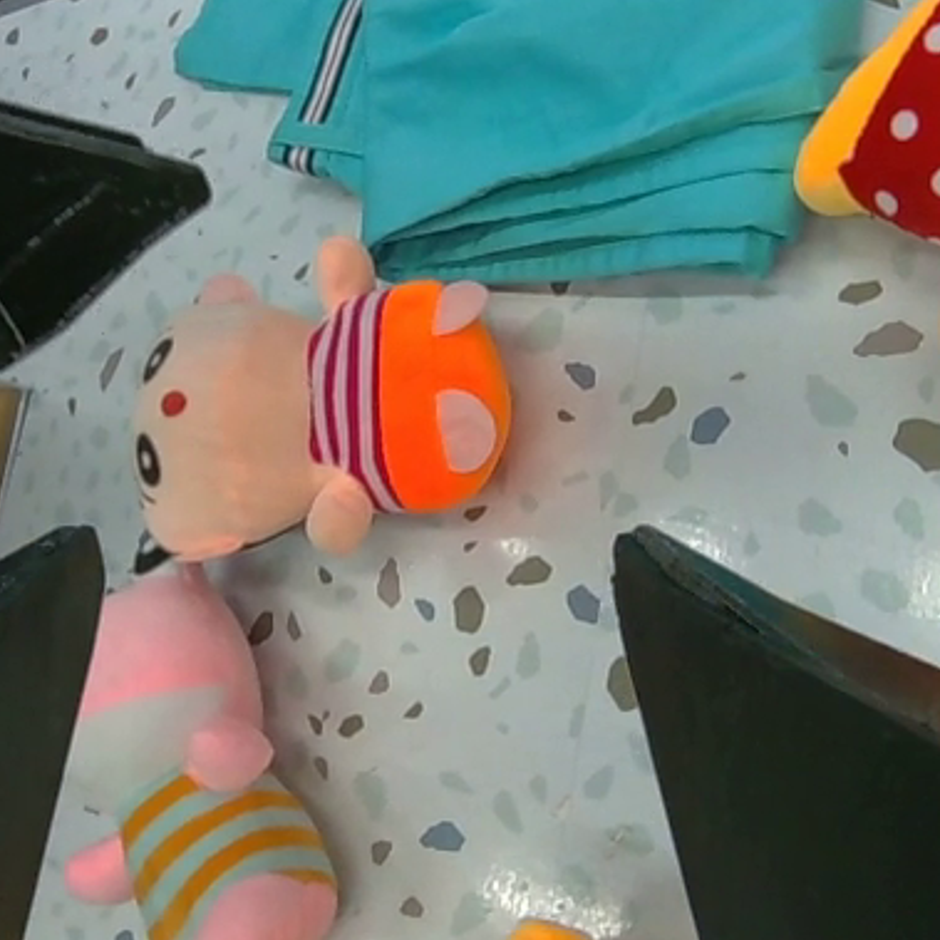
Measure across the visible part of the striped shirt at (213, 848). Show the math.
Physical span ≈ 7.3 cm
Edge pixels: (134, 888), (301, 806)
Span in the image = √((301 - 134)² + (888 - 806)²) = 186 px
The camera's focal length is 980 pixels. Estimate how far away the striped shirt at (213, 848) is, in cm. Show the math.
Depth = focal length · physical span / span in the image = 980 · 7.3 / 186 = 38.5 cm
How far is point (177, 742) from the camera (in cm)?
38.0
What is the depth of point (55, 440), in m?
0.587
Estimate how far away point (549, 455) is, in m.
0.395
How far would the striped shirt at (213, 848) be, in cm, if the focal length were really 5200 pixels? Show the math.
Depth = focal length · physical span / span in the image = 5200 · 7.3 / 186 = 204.1 cm
